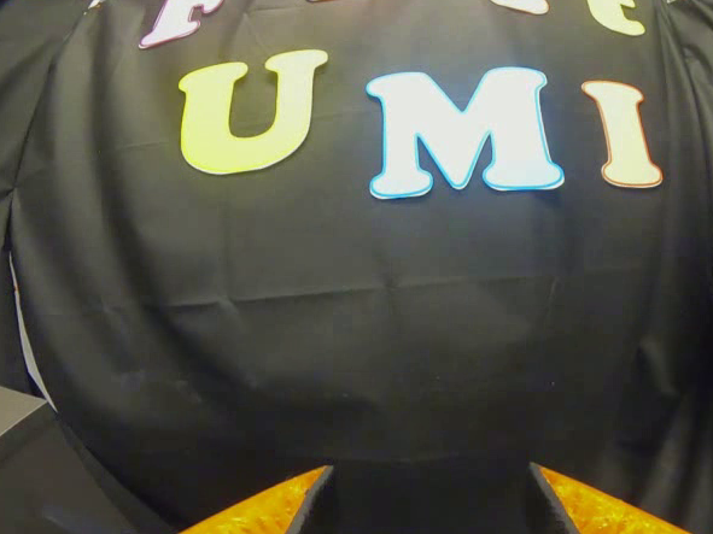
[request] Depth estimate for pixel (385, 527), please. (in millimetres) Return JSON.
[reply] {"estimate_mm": 732}
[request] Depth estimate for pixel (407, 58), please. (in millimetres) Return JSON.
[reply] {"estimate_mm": 702}
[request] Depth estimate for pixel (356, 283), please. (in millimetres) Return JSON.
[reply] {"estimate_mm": 720}
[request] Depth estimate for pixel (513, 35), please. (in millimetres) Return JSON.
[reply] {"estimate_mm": 667}
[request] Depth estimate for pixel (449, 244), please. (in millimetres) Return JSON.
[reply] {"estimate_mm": 692}
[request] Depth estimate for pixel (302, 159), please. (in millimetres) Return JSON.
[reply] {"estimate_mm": 742}
